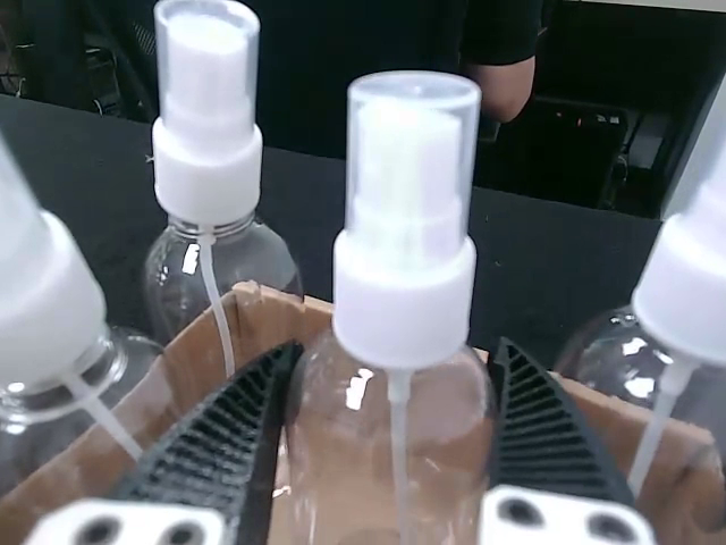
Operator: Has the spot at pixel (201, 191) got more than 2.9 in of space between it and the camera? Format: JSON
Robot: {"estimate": true}
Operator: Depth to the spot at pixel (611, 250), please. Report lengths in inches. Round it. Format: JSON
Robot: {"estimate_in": 10}
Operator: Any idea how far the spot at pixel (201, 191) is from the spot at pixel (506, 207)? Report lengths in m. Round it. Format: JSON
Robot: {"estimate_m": 0.21}
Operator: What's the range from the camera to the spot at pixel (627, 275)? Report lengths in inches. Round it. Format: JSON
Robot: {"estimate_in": 10}
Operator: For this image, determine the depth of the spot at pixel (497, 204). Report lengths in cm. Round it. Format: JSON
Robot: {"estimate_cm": 29}
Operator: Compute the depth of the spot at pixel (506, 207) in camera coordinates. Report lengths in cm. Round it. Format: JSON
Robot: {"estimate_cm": 29}
